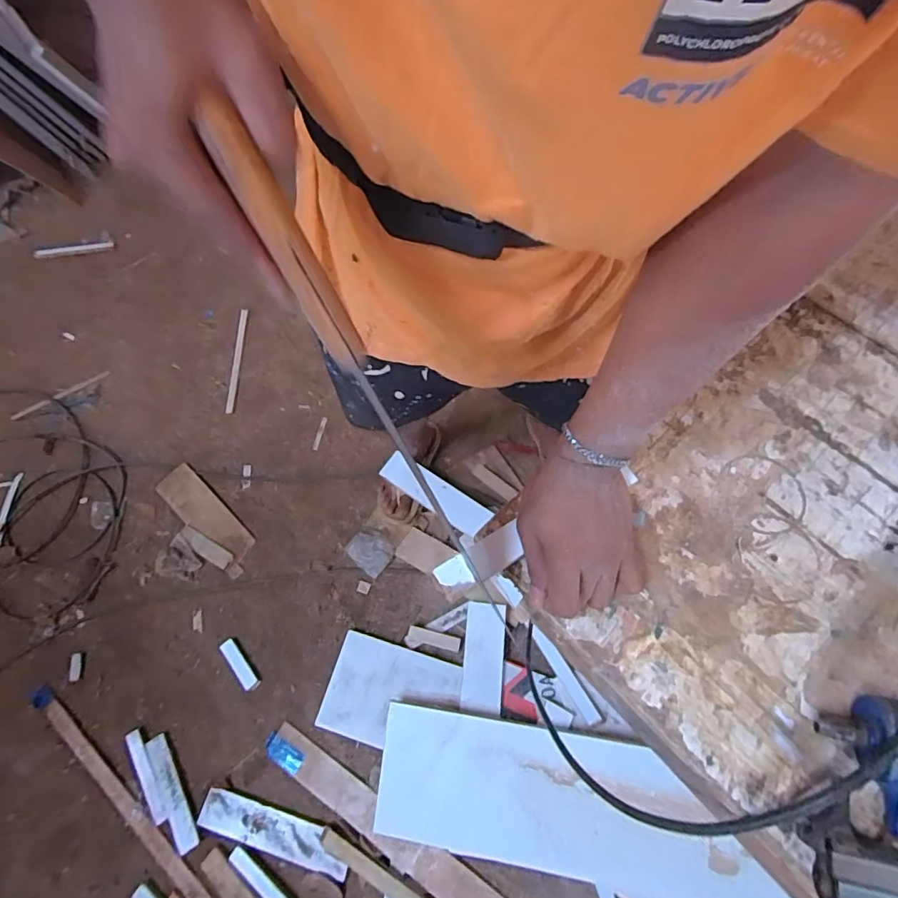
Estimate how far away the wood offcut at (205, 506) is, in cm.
129.5
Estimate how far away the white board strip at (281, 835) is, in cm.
99.4
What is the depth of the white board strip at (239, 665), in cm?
111.9
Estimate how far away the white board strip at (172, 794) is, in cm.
102.7
